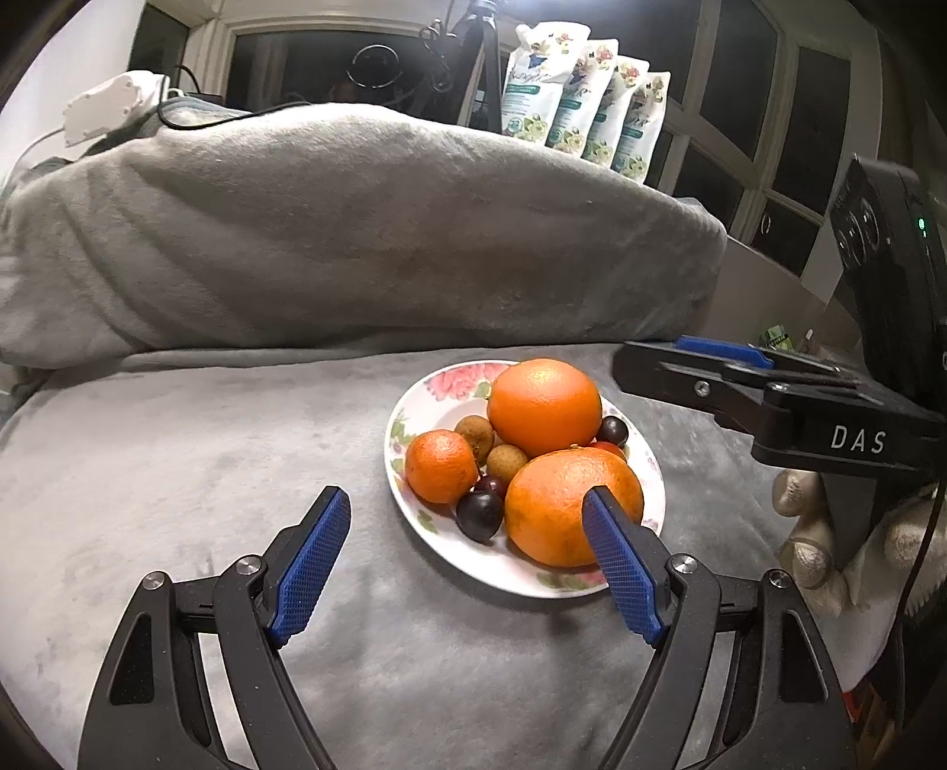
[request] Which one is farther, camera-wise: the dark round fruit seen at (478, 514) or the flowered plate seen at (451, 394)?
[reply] Farther: the flowered plate
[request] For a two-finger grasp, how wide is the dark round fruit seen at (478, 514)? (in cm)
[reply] About 2.3 cm across.
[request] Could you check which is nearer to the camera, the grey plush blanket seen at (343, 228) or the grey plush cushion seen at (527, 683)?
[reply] That's the grey plush cushion.
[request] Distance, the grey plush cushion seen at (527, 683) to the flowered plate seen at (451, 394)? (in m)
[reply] Looks like 0.187 m.
